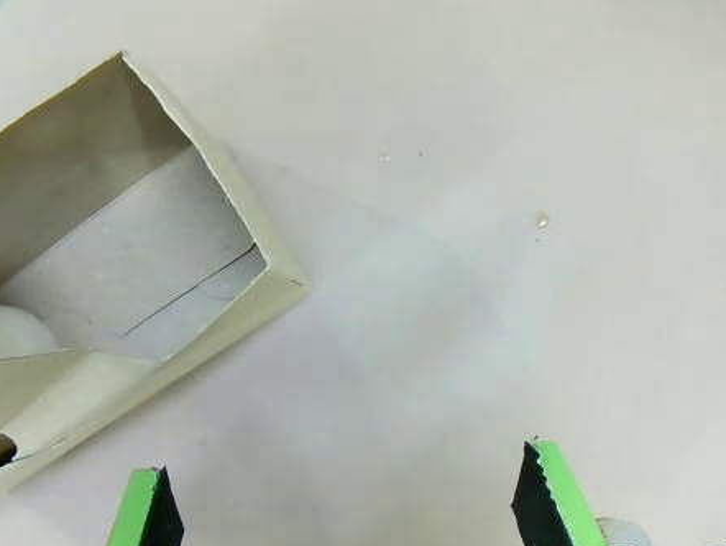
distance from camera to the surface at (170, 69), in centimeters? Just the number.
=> 26.3
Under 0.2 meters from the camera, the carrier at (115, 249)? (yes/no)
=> no
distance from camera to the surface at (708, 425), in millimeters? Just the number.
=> 226
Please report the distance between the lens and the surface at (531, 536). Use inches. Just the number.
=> 4.7
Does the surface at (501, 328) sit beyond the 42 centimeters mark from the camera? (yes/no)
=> no
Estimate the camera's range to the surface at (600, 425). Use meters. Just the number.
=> 0.229
